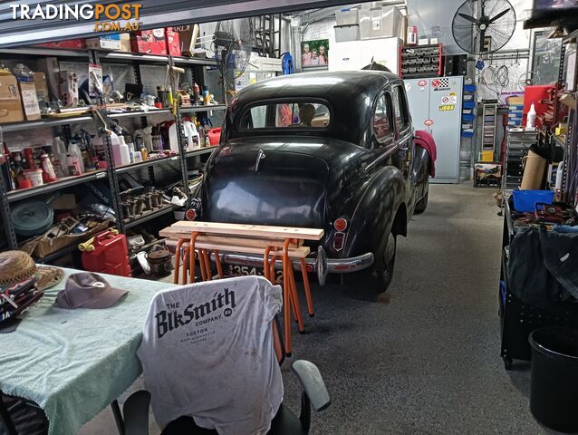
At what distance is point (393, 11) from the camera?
740cm

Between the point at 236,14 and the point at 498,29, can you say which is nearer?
the point at 236,14

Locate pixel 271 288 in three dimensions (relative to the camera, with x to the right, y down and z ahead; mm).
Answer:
(-65, 260, 1638)

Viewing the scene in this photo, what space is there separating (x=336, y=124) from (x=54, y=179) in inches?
90.6

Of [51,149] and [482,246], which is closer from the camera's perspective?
[51,149]

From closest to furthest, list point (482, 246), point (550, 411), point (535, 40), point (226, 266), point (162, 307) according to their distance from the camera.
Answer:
point (162, 307)
point (550, 411)
point (226, 266)
point (482, 246)
point (535, 40)

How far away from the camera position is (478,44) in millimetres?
7504

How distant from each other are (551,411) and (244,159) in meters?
2.40

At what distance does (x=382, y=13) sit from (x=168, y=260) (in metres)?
5.70

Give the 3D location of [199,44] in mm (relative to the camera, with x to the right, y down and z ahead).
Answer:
(-1096, -2120, 5496)

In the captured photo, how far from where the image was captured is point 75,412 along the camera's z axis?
1.41 m

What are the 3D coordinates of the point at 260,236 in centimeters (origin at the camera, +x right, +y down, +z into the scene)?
(-18, 13, 289)

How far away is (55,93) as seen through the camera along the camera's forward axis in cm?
377

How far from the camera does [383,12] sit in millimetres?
7477

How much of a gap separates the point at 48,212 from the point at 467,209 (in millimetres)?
5089

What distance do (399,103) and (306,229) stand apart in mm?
2457

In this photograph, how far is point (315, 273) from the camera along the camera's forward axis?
10.3 feet

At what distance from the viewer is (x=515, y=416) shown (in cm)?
226

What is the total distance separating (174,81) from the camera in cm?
482

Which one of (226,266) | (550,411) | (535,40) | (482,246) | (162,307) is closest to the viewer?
(162,307)

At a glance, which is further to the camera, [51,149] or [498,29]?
[498,29]

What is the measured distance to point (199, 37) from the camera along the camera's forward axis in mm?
5570

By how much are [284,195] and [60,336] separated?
5.79ft
